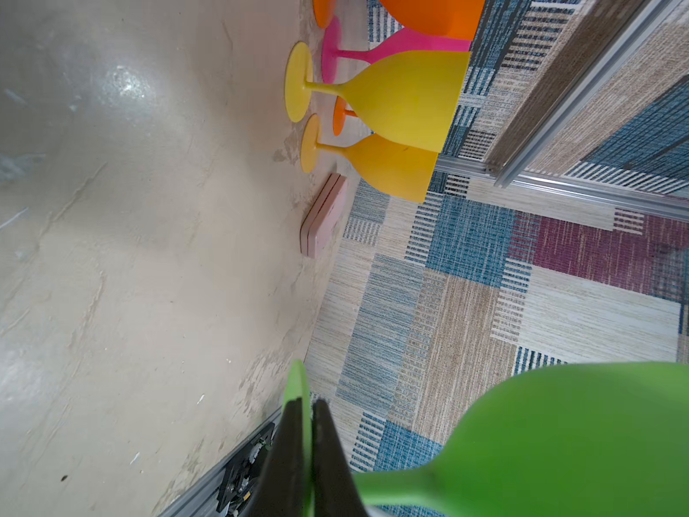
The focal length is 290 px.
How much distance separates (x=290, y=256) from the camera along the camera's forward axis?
44.9cm

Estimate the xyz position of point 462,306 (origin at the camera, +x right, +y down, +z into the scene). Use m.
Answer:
(0.311, 0.119, 0.834)

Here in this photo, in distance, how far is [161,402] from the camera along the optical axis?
0.234 m

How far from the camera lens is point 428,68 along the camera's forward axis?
26.1 cm

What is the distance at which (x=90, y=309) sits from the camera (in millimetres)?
149

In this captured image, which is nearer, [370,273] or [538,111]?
[538,111]

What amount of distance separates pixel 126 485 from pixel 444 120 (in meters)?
0.391

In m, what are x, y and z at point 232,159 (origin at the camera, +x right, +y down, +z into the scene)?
(-0.098, -0.080, 0.239)

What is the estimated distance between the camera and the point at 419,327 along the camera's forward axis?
83.7cm

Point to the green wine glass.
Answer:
(581, 430)

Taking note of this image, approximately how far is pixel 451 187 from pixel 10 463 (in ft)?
3.125

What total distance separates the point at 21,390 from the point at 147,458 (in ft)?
0.490

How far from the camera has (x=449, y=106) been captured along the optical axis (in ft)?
0.852

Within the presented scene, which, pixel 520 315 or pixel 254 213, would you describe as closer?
pixel 254 213

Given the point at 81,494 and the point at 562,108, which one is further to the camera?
the point at 562,108

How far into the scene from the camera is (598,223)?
83.5 cm

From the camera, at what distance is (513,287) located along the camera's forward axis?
2.713ft

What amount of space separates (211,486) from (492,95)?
838 millimetres
